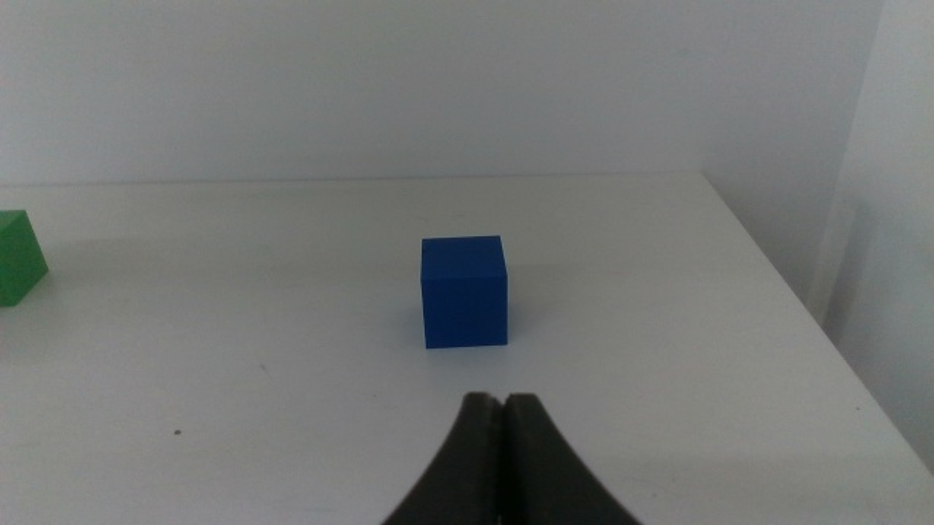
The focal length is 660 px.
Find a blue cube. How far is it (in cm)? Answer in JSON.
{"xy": [464, 293], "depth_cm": 38.4}
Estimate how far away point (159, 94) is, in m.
0.625
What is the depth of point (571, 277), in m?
0.474
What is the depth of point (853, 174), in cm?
63.4
